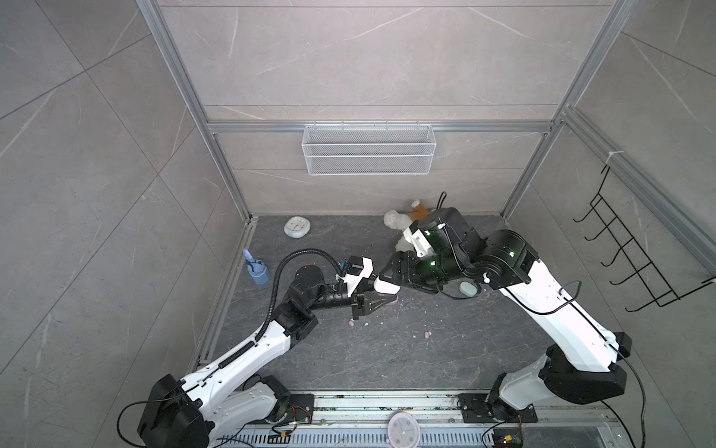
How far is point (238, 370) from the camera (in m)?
0.460
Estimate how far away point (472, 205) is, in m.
1.245
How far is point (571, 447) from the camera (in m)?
0.701
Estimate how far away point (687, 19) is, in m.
0.577
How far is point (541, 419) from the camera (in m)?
0.741
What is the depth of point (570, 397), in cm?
45.4
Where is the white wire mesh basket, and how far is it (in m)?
(326, 154), 0.956 m
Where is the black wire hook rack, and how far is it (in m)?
(663, 295), 0.590 m
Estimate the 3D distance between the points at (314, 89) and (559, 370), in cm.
92.8
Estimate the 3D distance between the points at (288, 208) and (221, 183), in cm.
28.3
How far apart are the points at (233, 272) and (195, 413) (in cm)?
74.1
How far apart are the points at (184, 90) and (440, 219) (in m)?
0.881
